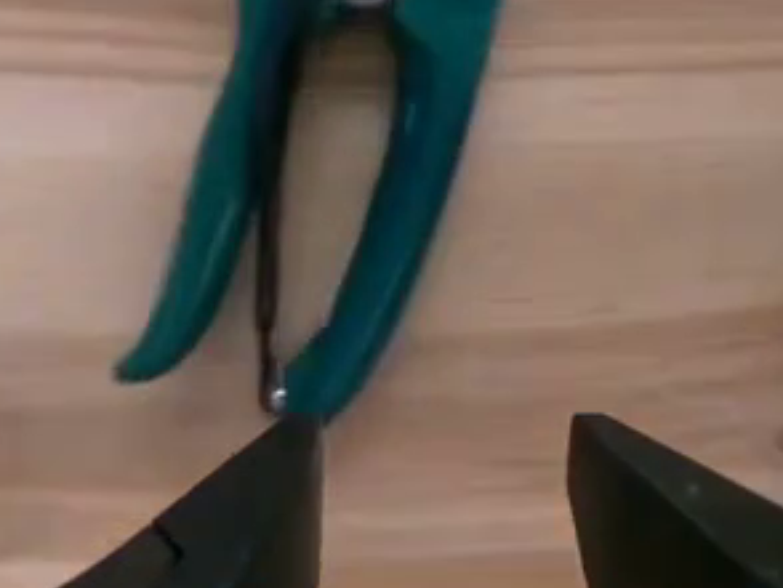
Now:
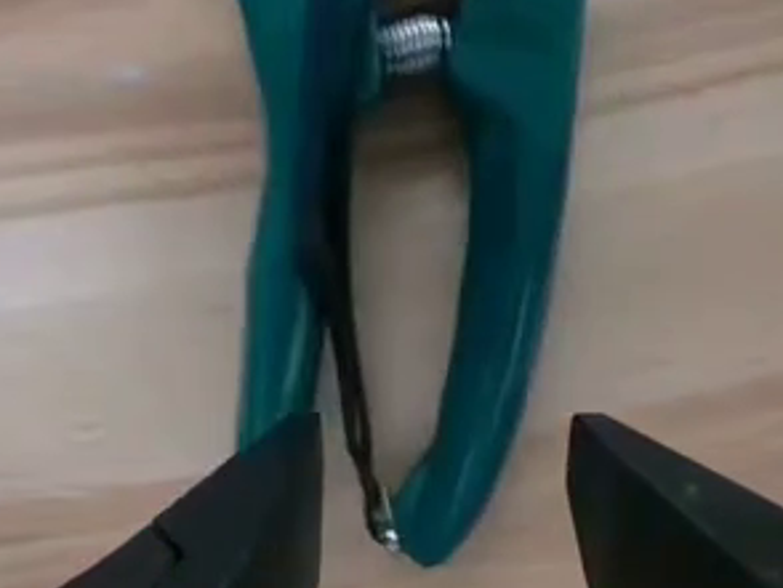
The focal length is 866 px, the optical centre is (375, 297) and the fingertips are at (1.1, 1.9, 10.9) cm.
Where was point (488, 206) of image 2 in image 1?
[404, 140]
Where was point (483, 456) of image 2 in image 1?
[361, 351]
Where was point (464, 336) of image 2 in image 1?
[365, 247]
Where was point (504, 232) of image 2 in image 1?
[412, 164]
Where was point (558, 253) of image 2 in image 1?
[452, 191]
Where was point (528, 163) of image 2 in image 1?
[441, 109]
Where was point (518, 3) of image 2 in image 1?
out of view
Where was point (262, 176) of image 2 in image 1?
[221, 79]
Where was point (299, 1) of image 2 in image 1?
out of view
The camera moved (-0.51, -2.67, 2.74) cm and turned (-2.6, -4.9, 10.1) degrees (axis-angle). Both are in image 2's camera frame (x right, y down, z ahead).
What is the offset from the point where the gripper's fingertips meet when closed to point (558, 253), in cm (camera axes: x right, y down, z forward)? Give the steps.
Same point in image 1: (452, 191)
Lens distortion: small
With the camera's turn undone = (452, 191) rotated by (2.6, 4.9, -10.1) degrees = (504, 131)
Disparity in y = 131 - 253 = -122 px
Pixels from centre = 131 - 297 = -166 px
Depth = (focal length * move down - pixels from centre * move ahead) / disparity = (866 * (-2.67) - (-166) * 2.74) / (-122) = (-2312.22 - (-454.84)) / (-122) = -1857.38 / (-122) = 15.2 cm
Right of the camera = (x - centre x) * depth / focal length = (558 - 375) * 15.2 / 866 = 3.2 cm
Down from the camera = (y - centre y) * depth / focal length = (253 - 297) * 15.2 / 866 = -0.8 cm
From the fingertips = (right, down, depth) - fingertips = (3.2, -0.8, 15.2) - (1.1, 1.9, 10.9) = (2.1, -2.7, 4.3) cm
Would closing now pinch that exact spot? no
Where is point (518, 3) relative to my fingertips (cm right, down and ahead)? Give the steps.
Same point in image 1: out of view, so can't triangulate
Depth by eye ≈ 12.4 cm
Right of the camera = (x - centre x) * depth / focal length = (518 - 375) * 12.4 / 866 = 2.0 cm
Down from the camera = (y - centre y) * depth / focal length = (3 - 297) * 12.4 / 866 = -4.2 cm
From the fingertips = (right, down, depth) - fingertips = (2.0, -4.2, 12.4) - (1.1, 1.9, 10.9) = (0.9, -6.1, 1.5) cm
Would closing now pinch that exact spot? no
